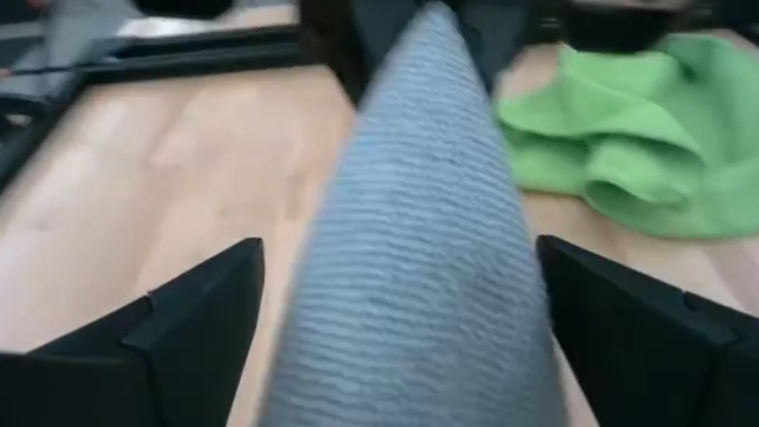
The grey cloth at x=417, y=336, as compared with the bright green microfiber towel at x=657, y=133, is found further to the left in the image.
Along the camera's depth axis, the bright green microfiber towel at x=657, y=133 relative to the grey cloth at x=417, y=336 is farther.
In image terms, the vertical direction the grey cloth at x=417, y=336 must move to reach the bright green microfiber towel at x=657, y=133 is up.
